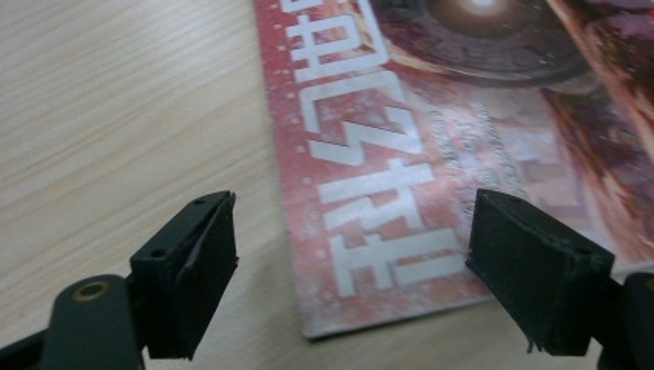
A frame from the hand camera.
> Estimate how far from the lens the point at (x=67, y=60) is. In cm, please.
~16.9 cm
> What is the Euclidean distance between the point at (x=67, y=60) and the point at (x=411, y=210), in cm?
~18.5 cm
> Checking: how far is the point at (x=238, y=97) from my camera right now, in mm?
~150 mm
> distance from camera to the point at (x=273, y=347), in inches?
~4.2 in
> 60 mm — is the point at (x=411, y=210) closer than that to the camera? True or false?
false
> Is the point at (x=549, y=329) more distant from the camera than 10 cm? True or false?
false
